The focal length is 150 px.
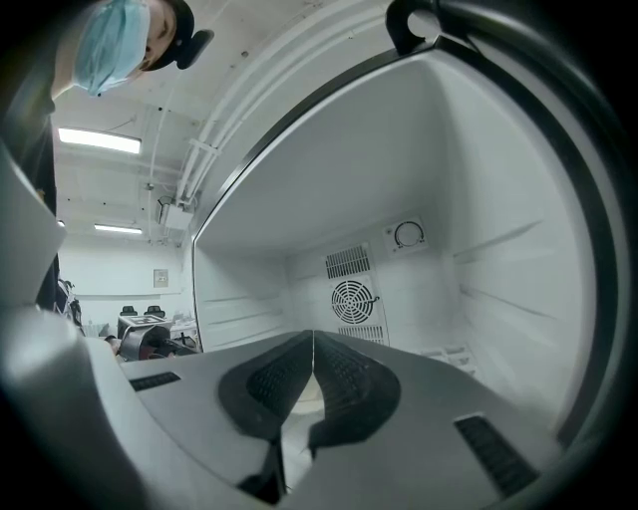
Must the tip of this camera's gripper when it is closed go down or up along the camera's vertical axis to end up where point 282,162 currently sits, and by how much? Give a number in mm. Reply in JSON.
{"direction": "up", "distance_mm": 133}

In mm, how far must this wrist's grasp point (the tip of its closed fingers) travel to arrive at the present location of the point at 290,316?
270

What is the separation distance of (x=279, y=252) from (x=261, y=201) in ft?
0.63

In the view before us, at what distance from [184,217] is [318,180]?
351.5cm

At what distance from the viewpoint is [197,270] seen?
0.740 feet

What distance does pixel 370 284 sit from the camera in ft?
0.82

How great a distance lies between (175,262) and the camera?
329.1cm

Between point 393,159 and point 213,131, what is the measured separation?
1.95 m

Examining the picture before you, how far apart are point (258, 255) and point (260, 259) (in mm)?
12

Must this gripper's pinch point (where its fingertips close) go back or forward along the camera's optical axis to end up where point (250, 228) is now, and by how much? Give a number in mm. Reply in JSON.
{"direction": "forward", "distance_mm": 113}

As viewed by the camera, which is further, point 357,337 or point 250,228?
point 357,337

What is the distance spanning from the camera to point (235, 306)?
26.2cm

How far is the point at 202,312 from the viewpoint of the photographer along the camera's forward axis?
8.39 inches

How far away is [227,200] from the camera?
0.489 ft

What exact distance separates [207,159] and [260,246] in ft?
6.59

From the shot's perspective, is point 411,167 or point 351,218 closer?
point 411,167

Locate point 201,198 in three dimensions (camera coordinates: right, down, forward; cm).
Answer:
(-210.6, -106.4, 230.4)

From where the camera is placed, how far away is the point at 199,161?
142.2 cm

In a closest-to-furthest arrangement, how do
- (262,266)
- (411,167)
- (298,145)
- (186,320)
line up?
1. (298,145)
2. (411,167)
3. (262,266)
4. (186,320)

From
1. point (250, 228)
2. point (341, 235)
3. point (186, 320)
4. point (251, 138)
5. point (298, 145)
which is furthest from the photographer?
point (186, 320)

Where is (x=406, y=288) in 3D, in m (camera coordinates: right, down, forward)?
(0.145, 0.052, 0.217)

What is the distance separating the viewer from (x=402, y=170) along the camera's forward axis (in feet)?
0.43

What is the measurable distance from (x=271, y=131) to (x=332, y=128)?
2.02 inches

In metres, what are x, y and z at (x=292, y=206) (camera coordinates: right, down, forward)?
(-0.029, -0.062, 0.184)

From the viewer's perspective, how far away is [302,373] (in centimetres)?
9.1

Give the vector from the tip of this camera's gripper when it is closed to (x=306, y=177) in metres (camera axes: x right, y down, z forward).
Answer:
(-0.002, -0.130, 0.031)

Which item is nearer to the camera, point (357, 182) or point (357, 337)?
point (357, 182)
